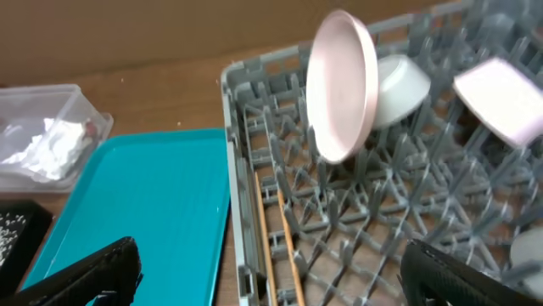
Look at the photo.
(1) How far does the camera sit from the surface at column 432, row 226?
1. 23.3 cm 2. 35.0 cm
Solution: 2
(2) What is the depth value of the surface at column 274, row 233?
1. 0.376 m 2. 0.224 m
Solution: 1
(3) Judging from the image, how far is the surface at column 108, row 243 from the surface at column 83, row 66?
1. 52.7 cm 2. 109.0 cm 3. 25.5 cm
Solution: 1
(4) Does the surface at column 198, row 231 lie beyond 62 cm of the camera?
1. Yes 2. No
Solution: 2
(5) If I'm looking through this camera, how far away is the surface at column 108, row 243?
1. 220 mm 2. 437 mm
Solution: 2
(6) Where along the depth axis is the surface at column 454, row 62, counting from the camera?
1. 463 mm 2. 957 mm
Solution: 1
